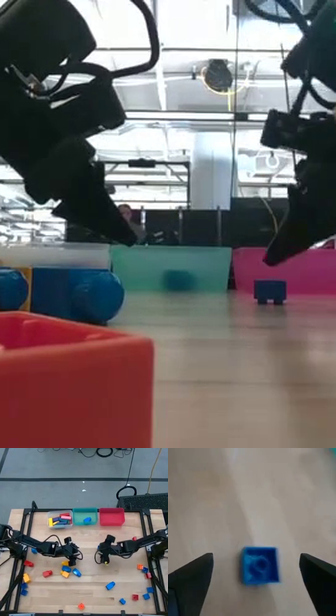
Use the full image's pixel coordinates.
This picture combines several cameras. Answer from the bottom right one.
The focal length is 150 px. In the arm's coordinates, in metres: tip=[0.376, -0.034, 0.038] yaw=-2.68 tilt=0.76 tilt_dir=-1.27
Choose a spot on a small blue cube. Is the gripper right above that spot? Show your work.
Small blue cube: at (260, 565)
Where the gripper would land: (250, 564)
Offset right in the picture: about 0.010 m
Offset up in the picture: about 0.000 m
Picture right, in the arm's axes = (cos(yaw), sin(yaw)) = (cos(-2.68), sin(-2.68)) = (-0.895, -0.445)
Picture up, in the arm's axes = (-sin(yaw), cos(yaw)) = (0.445, -0.895)
Move = offset right * picture right + offset up * picture up = 0.010 * (-0.895, -0.445) + 0.000 * (0.445, -0.895) = (-0.009, -0.004) m
New position = tip + move = (0.376, -0.034) + (-0.009, -0.004) = (0.367, -0.038) m
Length of the move = sqrt((-0.009)^2 + (-0.004)^2) = 0.010 m
Lined up (within 0.02 m)? 0.010 < 0.02, so yes
